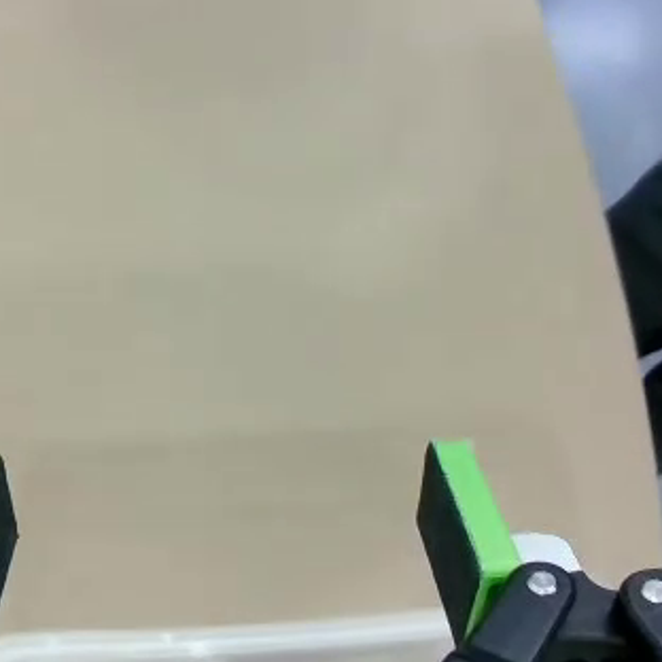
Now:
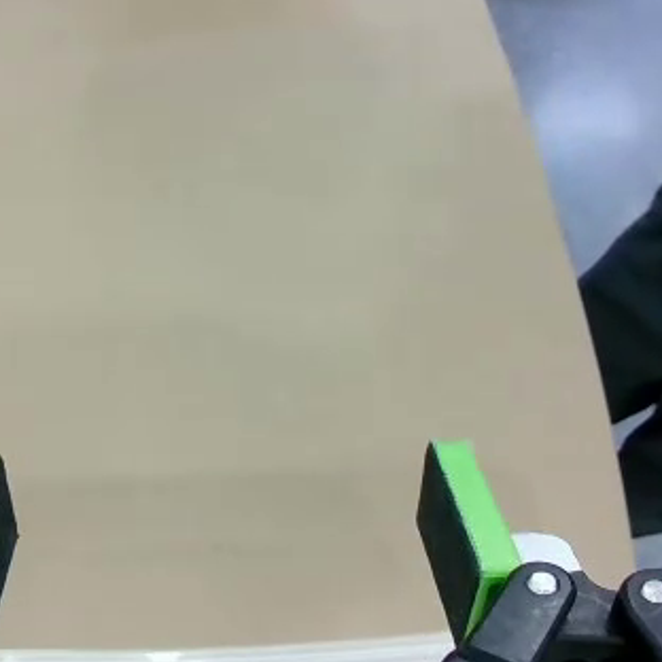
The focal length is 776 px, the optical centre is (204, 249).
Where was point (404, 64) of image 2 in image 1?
[431, 0]
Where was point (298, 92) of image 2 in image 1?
[323, 28]
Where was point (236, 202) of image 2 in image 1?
[263, 145]
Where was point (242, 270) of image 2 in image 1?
[272, 217]
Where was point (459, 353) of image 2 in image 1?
[494, 303]
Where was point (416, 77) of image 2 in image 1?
[444, 13]
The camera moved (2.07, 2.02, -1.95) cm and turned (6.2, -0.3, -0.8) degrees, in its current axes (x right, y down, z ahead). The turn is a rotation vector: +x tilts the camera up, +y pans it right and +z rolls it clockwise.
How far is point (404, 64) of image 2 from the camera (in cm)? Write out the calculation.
In image 1: (431, 0)
Lens distortion: too large to triangulate
Depth ≈ 61.7 cm
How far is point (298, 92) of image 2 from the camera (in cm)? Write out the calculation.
In image 1: (323, 28)
Lens distortion: too large to triangulate
Depth ≈ 60.6 cm
